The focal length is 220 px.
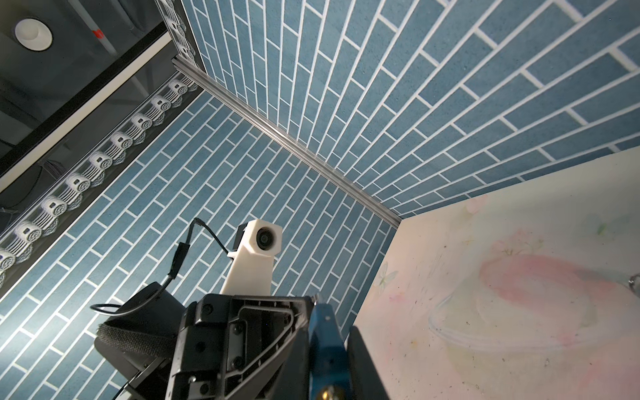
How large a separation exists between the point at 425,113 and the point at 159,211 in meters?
0.76

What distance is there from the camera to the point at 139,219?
0.66 m

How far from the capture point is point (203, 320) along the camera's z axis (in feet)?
0.49

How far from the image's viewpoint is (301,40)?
45.4 cm

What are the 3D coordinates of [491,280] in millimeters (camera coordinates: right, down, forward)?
(270, 107, 368)

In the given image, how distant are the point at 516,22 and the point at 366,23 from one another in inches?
7.84

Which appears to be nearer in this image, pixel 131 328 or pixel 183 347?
pixel 183 347

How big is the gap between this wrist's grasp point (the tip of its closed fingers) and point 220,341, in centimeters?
10.2

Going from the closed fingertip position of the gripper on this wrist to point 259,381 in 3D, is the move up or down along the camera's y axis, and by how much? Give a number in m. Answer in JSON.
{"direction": "down", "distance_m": 0.040}

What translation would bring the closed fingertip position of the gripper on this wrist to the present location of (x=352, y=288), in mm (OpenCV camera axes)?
(93, 203, 681)

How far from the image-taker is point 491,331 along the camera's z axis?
1.053ft

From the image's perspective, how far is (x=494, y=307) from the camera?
338 millimetres

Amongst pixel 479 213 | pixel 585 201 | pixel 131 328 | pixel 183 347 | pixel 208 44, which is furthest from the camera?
pixel 208 44

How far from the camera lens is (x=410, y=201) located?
0.72 meters

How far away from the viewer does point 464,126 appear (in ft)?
1.35

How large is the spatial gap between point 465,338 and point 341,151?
52.6 centimetres

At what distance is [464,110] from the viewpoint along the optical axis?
389 mm

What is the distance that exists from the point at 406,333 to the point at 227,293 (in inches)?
16.58

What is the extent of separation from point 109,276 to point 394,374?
76.0 centimetres

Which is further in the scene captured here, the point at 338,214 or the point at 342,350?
the point at 338,214

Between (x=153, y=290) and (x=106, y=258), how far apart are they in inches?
24.26

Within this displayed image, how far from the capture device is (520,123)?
357 mm

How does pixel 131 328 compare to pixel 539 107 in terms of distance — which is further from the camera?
pixel 539 107

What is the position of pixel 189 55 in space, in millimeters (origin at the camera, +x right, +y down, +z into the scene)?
(-439, -464, 727)

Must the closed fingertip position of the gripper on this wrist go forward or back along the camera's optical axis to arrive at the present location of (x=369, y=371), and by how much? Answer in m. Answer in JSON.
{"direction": "back", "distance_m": 0.030}

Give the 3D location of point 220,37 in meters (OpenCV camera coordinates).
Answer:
(-0.271, -0.415, 0.581)

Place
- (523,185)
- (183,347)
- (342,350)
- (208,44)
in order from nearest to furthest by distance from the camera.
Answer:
(342,350) < (183,347) < (523,185) < (208,44)
